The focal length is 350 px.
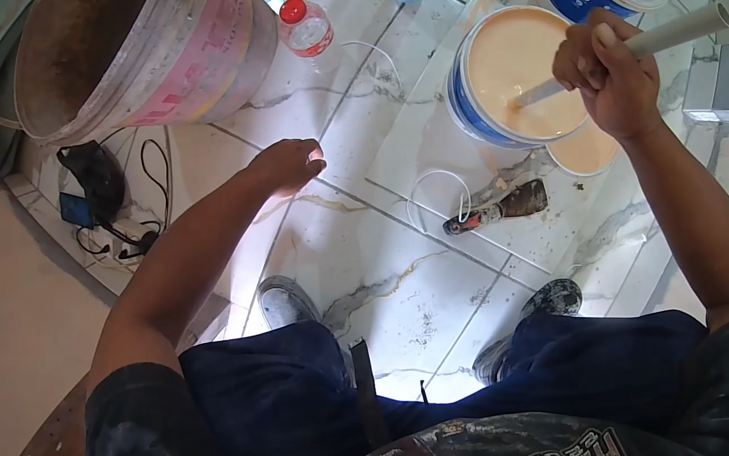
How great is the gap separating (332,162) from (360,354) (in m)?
0.33

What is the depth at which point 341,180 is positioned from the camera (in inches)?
24.04

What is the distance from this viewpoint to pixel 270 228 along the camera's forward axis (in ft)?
2.08

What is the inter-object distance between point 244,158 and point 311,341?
1.134 feet

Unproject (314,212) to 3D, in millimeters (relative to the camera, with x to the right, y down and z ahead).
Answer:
(-90, -29, 625)

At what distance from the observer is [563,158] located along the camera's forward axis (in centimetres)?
55.4

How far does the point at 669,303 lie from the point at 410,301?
0.52m

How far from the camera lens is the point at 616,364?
25.9 cm

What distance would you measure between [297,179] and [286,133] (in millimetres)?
181

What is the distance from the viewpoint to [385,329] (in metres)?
0.66

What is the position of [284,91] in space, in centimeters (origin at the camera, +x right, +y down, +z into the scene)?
(-15.1, -24.0, 57.8)

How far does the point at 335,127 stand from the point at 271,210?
18.6 centimetres

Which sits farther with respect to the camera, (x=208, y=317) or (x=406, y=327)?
(x=406, y=327)

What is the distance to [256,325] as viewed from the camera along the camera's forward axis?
2.268 feet

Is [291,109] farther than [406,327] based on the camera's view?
No

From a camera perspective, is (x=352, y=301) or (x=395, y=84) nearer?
(x=395, y=84)

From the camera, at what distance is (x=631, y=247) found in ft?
1.94

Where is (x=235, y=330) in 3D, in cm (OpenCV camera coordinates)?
(-29.3, 21.3, 70.6)

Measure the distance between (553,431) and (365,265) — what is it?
1.504ft

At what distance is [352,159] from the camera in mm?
598

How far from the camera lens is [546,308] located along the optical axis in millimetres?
586
